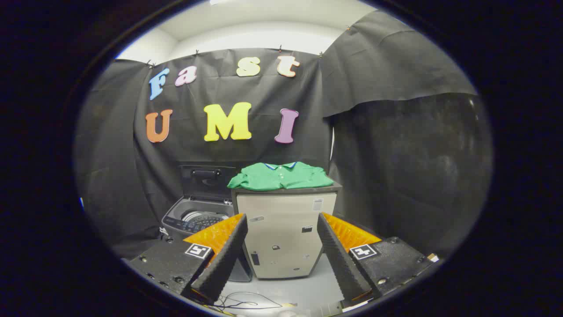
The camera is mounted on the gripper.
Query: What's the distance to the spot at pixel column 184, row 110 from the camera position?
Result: ~86.2 centimeters
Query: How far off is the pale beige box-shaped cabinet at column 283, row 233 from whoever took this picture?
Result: ~49.7 centimeters
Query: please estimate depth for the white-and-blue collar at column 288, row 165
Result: ~64.9 centimeters
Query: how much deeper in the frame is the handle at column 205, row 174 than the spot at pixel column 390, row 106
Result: ~24.9 centimeters
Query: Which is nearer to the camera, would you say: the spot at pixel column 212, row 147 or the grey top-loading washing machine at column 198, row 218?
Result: The grey top-loading washing machine at column 198, row 218
